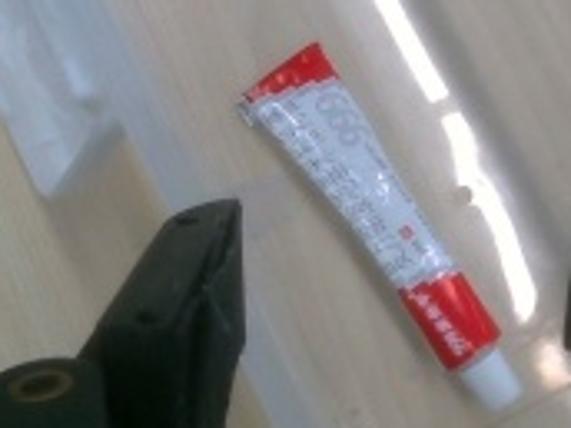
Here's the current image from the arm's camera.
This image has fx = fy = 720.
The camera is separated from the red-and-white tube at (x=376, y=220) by 22.8cm.
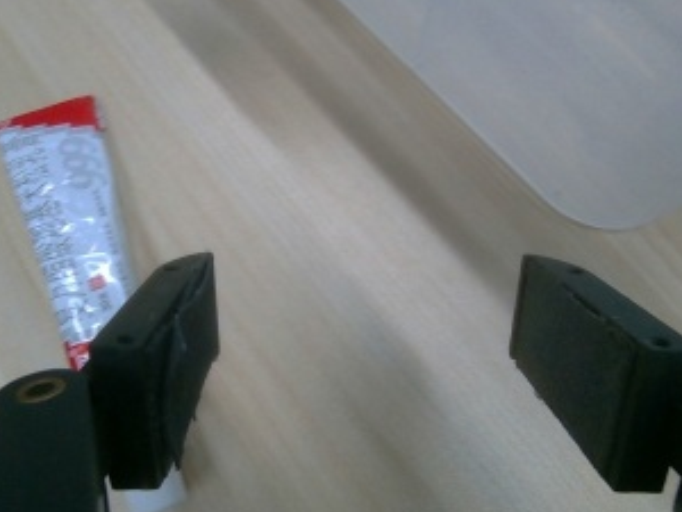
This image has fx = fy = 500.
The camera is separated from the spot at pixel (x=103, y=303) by 12.7cm.
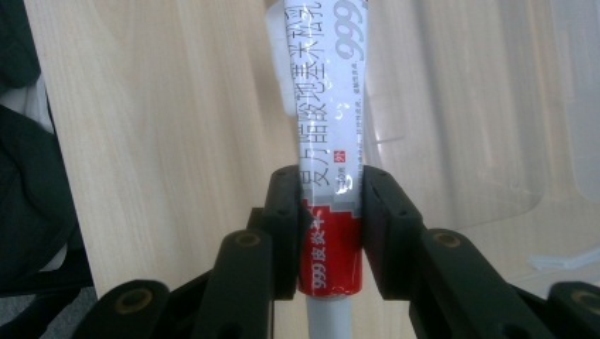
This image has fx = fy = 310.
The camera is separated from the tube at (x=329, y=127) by 7.6cm.
